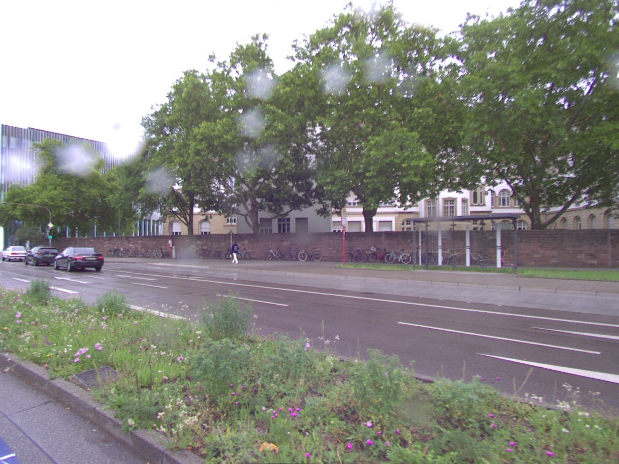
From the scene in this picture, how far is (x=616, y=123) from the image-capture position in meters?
20.2

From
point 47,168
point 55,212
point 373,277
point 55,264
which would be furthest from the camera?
point 47,168

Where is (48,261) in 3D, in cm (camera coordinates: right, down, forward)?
(-1972, 221, 2783)

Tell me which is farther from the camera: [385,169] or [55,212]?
[55,212]

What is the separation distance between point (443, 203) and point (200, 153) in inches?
1500

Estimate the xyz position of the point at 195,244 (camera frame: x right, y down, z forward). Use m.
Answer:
(-10.70, 1.10, 35.48)

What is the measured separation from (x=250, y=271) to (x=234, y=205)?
56.2ft

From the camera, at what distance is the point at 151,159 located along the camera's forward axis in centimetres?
3504

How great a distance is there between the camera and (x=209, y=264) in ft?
93.2

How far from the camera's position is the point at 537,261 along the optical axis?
25.1m

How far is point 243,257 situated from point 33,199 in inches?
1197

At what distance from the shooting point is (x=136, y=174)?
33.0m

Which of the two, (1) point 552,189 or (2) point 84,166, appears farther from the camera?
(2) point 84,166

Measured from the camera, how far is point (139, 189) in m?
32.2

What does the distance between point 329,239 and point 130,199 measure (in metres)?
20.3

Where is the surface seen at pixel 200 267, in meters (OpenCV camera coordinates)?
(-7.40, 2.37, 25.84)

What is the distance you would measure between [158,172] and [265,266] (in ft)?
38.0

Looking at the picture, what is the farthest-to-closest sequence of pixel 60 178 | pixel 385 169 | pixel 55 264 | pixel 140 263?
1. pixel 60 178
2. pixel 140 263
3. pixel 55 264
4. pixel 385 169

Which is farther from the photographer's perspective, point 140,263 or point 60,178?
point 60,178

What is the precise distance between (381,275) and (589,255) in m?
15.1

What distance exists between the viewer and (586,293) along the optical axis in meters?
12.2

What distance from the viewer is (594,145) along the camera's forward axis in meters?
22.8

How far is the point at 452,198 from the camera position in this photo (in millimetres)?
53443
